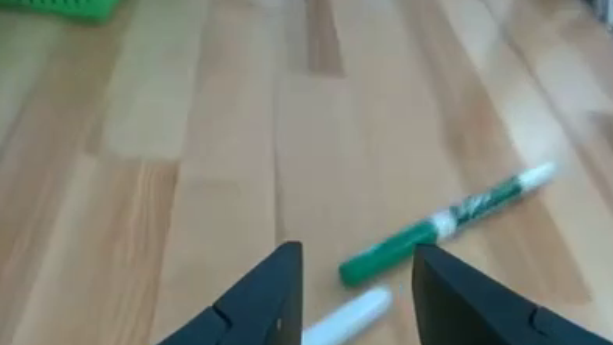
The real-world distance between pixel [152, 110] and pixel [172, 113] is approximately 1.1 centimetres.
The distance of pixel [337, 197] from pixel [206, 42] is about 14.4 centimetres.
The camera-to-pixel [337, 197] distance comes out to 23.5 centimetres.
